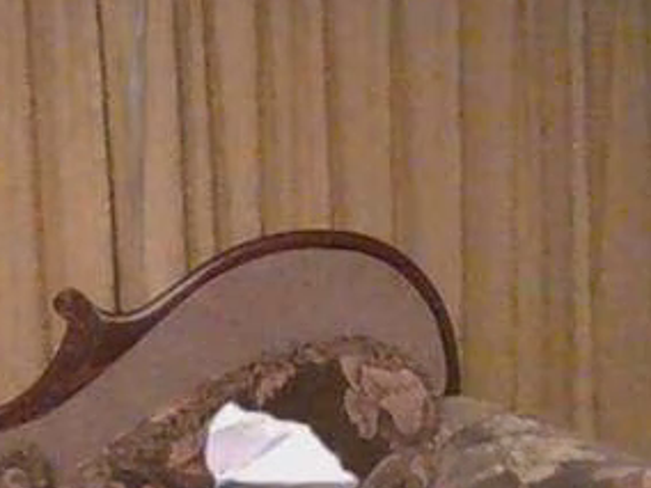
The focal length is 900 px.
camera-to-point 129,60 distance: 2.37 meters
point 356,5 range from camera: 2.51 meters
point 40,221 camera depth: 2.32 meters
camera depth of point 581,44: 2.60 meters
point 555,12 distance from viewpoint: 2.60 meters
estimated depth of point 491,42: 2.57 meters
line length point 262,347 to point 581,44: 1.35 meters
point 356,5–point 555,12 distance: 0.54 meters
